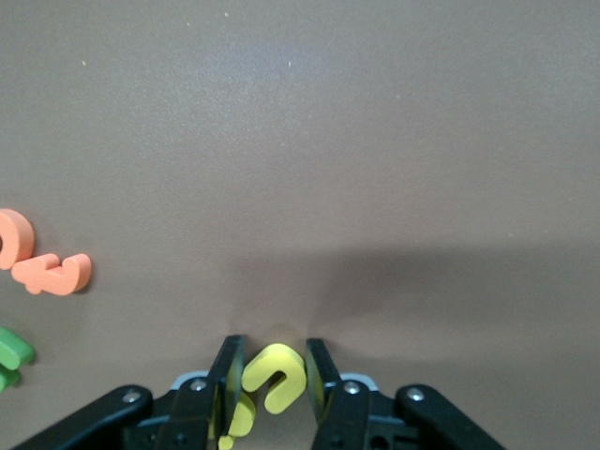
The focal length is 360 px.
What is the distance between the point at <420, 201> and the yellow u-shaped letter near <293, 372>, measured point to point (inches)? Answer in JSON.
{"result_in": 3.4}

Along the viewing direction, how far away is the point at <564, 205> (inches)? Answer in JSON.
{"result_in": 5.5}

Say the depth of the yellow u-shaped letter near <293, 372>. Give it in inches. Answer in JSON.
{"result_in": 5.9}

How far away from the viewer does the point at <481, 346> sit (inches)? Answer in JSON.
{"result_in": 5.9}

